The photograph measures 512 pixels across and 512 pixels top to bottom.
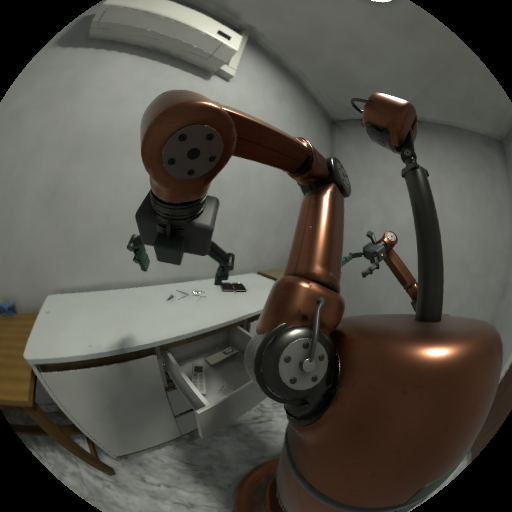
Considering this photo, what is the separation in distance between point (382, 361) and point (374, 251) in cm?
63.2

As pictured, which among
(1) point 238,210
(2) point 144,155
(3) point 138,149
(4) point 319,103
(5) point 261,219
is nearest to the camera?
(2) point 144,155

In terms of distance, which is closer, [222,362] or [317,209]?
[317,209]

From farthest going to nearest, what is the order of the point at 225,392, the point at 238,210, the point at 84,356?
the point at 238,210
the point at 225,392
the point at 84,356

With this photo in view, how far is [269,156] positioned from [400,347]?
0.981ft

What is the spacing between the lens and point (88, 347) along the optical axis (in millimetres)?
267

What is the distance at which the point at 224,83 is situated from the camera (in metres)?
0.715

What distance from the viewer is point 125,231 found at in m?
0.623

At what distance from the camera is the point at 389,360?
4.73 inches

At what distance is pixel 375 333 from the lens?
0.545 feet

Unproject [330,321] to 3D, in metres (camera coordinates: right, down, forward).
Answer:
(0.093, 0.082, 0.201)

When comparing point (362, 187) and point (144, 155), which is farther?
point (362, 187)

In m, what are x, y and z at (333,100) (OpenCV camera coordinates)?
(0.862, -1.729, 1.336)

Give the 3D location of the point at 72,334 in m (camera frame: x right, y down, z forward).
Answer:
(-0.505, 0.216, 0.273)

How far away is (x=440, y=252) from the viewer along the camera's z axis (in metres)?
0.181

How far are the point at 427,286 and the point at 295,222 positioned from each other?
1398 millimetres

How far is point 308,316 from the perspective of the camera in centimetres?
20.0

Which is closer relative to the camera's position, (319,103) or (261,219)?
(261,219)

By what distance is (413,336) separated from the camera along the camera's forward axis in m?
0.126

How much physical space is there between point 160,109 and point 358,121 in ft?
8.232

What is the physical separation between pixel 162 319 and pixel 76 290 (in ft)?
1.530

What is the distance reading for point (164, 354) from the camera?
0.461m

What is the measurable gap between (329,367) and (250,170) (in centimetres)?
110.9
